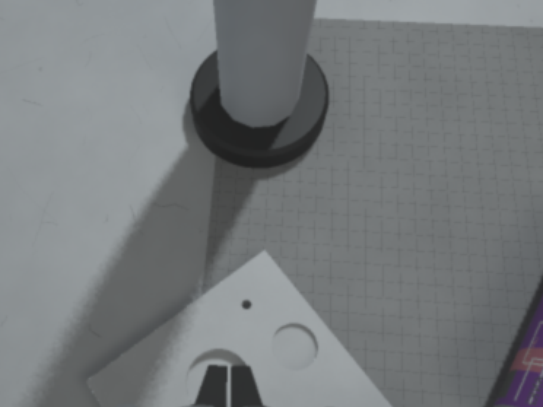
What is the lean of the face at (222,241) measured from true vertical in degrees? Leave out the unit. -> 90
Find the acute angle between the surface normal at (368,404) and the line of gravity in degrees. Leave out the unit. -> 0
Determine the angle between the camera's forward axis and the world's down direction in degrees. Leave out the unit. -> 22
